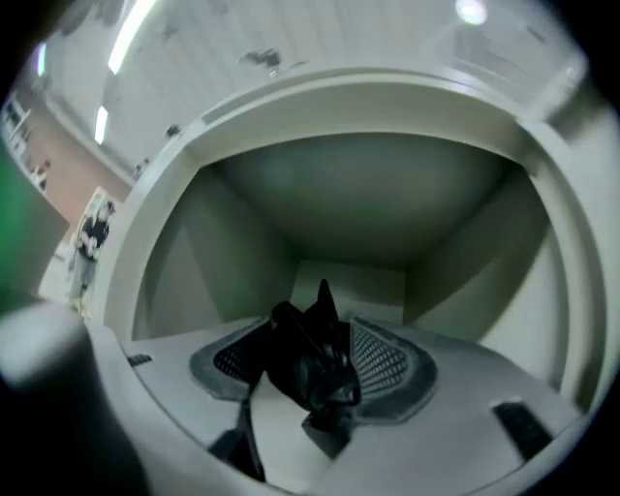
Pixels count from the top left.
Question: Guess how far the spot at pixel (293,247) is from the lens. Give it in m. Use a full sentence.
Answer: From the lens, the spot at pixel (293,247) is about 0.387 m away.

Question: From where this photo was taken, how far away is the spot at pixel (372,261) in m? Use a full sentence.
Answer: The spot at pixel (372,261) appears at a camera distance of 0.340 m.

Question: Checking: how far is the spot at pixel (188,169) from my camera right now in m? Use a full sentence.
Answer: The camera is separated from the spot at pixel (188,169) by 0.100 m.

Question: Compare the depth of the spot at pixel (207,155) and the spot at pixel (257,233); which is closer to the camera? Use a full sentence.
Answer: Comparing the spot at pixel (207,155) and the spot at pixel (257,233), the smaller distance from the camera belongs to the spot at pixel (207,155).

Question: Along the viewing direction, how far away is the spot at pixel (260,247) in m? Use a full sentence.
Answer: The spot at pixel (260,247) is at a depth of 0.265 m.

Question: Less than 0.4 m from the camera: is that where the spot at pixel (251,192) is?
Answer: Yes.

